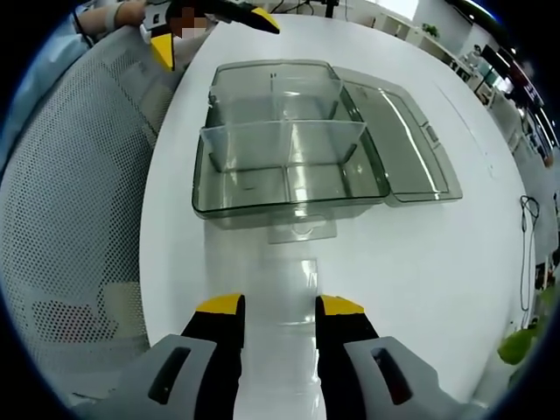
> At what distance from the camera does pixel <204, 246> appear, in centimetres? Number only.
13.1
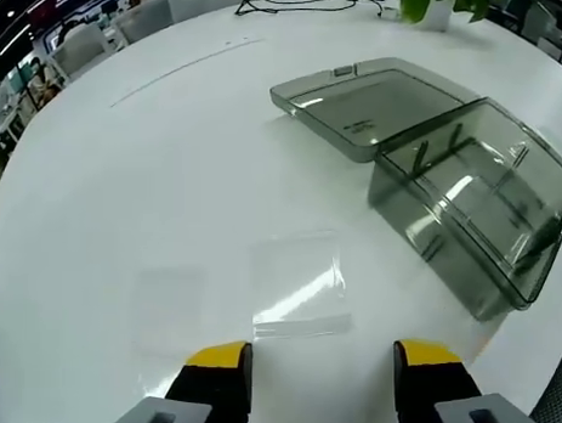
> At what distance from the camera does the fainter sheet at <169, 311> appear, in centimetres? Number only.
13.7
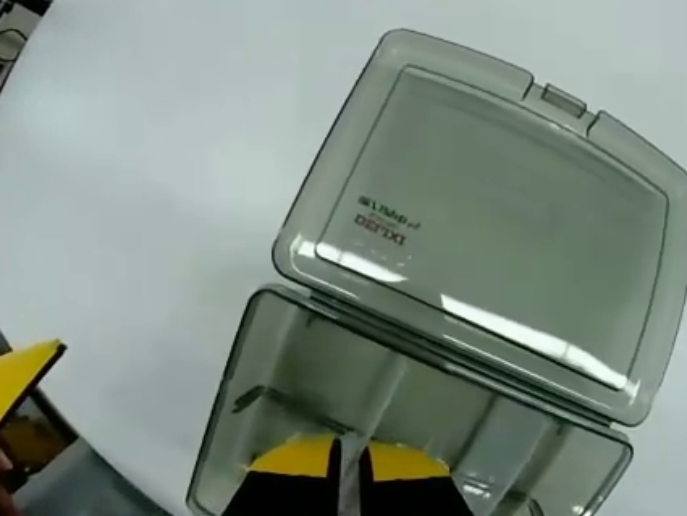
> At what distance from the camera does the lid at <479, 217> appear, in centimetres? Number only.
11.9
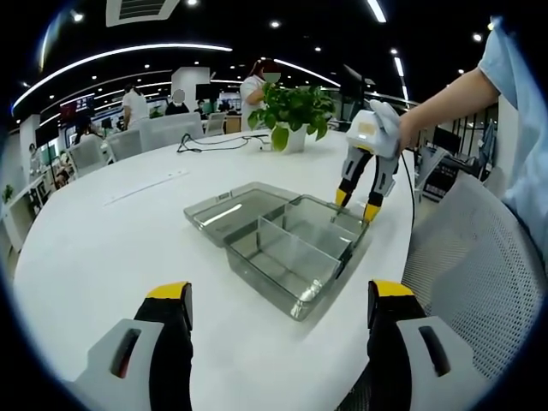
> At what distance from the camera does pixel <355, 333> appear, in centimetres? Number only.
13.5
